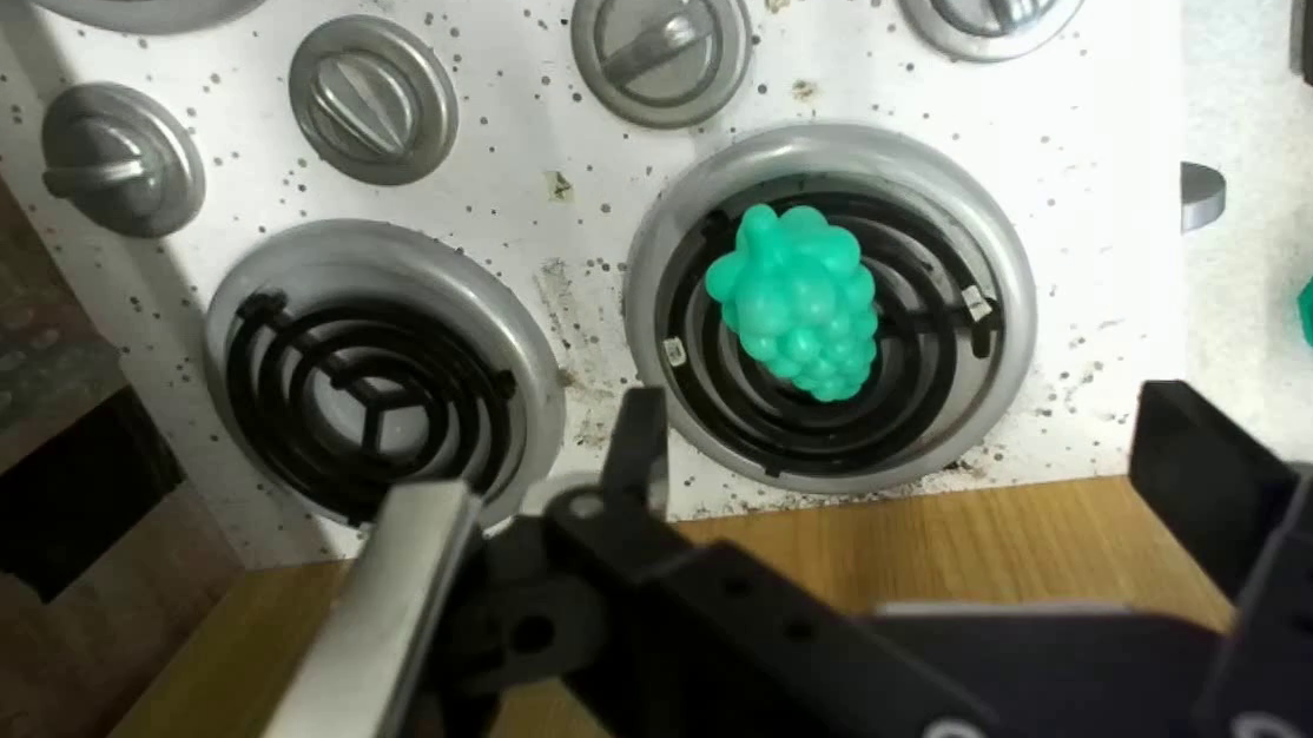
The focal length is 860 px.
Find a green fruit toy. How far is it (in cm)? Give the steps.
Pixel: (800, 301)
Opposite edges: (760, 365), (849, 231)
Apparent size = sqrt((849 - 760)^2 + (365 - 231)^2) = 161 px
Actual size: about 4.4 cm
Depth = focal length * actual size / apparent size = 860 * 4.4 / 161 = 23.5 cm
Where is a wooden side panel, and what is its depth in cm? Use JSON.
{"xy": [967, 526], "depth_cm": 30.2}
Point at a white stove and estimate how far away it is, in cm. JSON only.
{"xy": [507, 162], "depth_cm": 28.1}
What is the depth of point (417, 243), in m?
0.295
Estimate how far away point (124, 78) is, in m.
0.282
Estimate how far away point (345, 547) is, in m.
0.370
